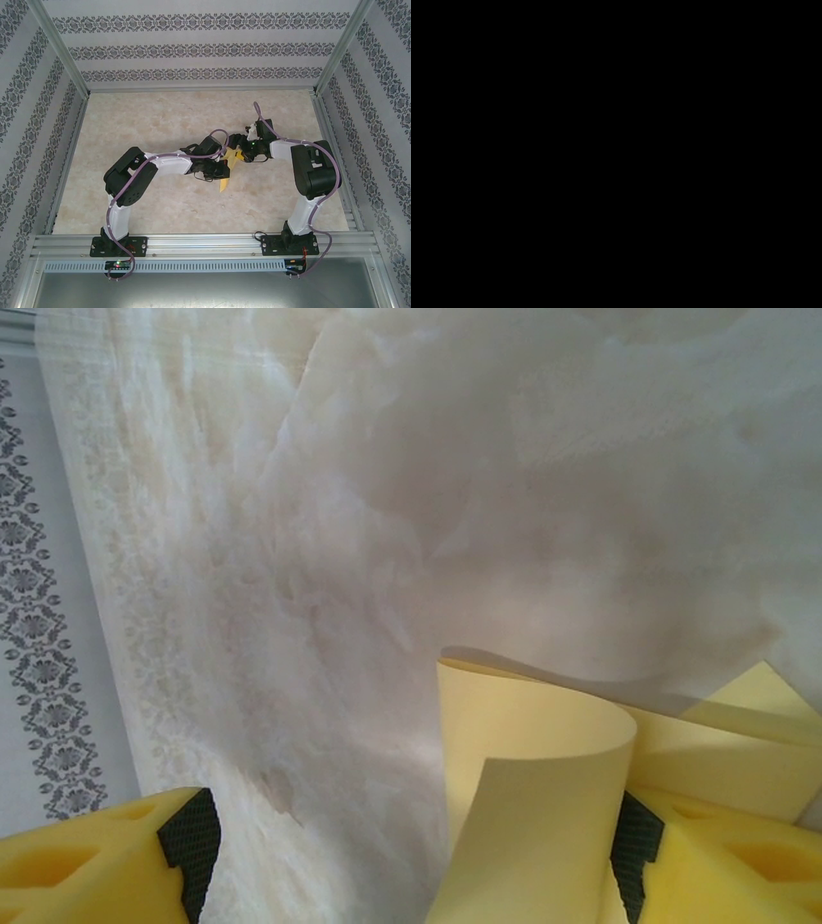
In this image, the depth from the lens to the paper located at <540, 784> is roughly 0.08 m.
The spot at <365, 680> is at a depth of 0.16 m.
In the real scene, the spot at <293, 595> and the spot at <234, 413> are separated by 0.08 m, point to point.
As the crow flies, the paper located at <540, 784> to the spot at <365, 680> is 0.09 m.
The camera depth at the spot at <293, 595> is 0.19 m.
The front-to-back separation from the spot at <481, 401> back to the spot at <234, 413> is 0.10 m.
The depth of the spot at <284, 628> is 0.20 m.
